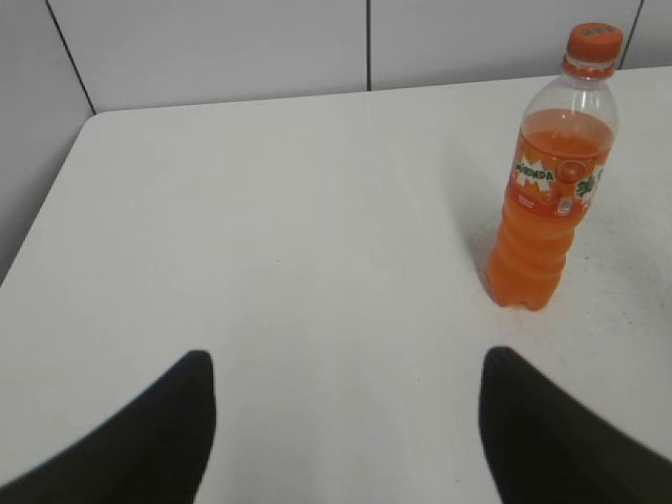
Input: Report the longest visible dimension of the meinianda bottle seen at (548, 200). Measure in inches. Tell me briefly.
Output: Estimated 9.0 in.
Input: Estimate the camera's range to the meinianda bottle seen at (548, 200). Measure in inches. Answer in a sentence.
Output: It's roughly 14.5 in from the lens.
